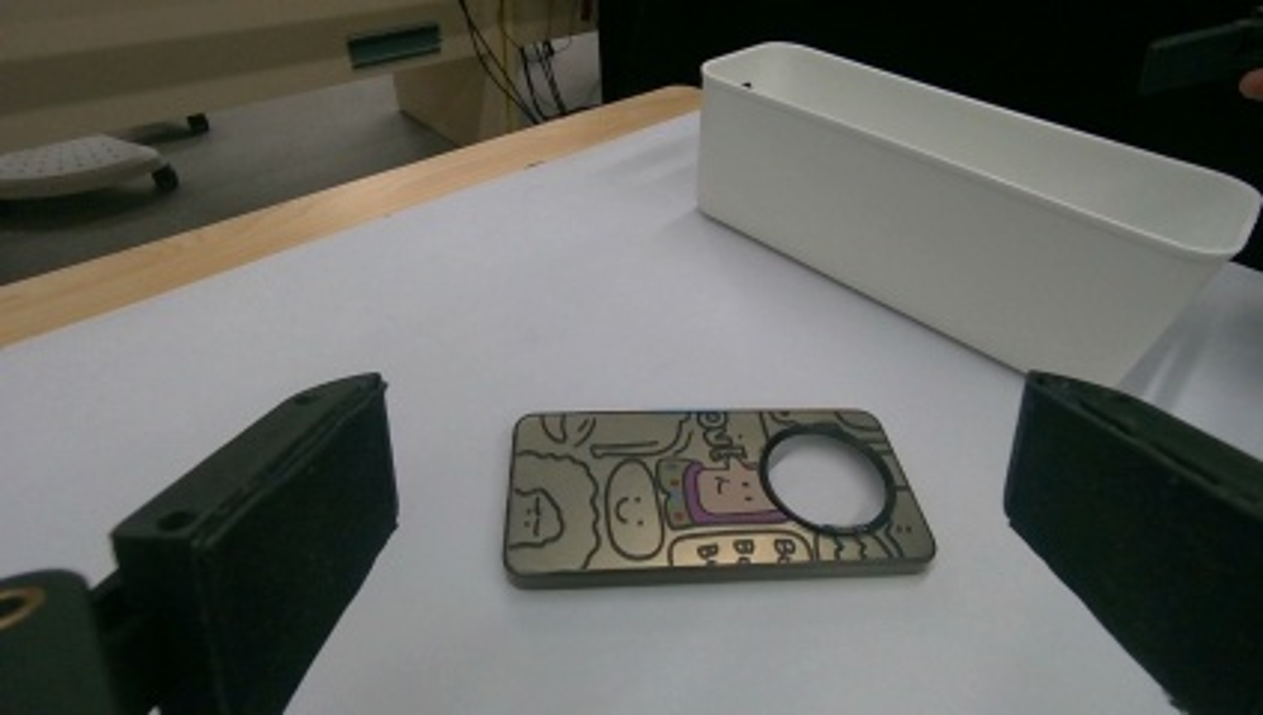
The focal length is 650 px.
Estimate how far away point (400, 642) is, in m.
0.217
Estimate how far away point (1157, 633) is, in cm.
6.8
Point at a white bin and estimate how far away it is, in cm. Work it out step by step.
Location: (1041, 236)
Edge pixels: (702, 144), (1195, 294)
Apparent span = √((1195 - 702)² + (294 - 144)²) = 515 px
Physical span ≈ 25.4 cm
Distance = focal length · physical span / apparent span = 650 · 25.4 / 515 = 32.1 cm
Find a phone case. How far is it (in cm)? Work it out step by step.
Location: (647, 504)
Edge pixels: (510, 499), (912, 499)
Apparent span = 912 - 510 = 402 px
Physical span ≈ 16.0 cm
Distance = focal length · physical span / apparent span = 650 · 16.0 / 402 = 25.9 cm
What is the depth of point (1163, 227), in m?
0.331
